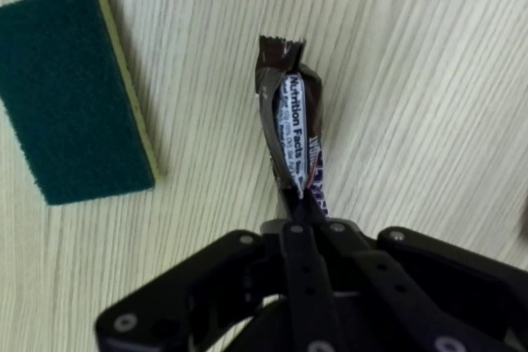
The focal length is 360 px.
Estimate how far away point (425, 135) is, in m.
0.199
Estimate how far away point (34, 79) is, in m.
0.189
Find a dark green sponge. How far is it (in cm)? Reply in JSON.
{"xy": [65, 99], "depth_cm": 19.1}
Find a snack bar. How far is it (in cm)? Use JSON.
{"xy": [292, 124], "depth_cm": 15.0}
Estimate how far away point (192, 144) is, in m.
0.213
